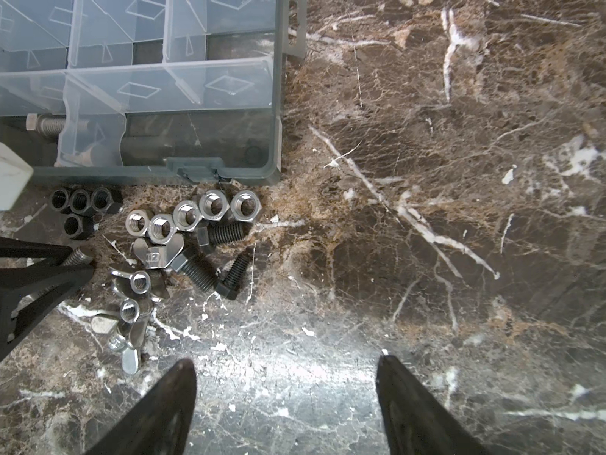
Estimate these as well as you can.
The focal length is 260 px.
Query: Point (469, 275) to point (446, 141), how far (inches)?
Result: 3.7
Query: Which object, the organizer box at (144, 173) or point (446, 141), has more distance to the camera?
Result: point (446, 141)
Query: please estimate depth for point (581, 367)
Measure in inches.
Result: 7.1
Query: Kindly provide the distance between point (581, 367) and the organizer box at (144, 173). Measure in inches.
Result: 12.5
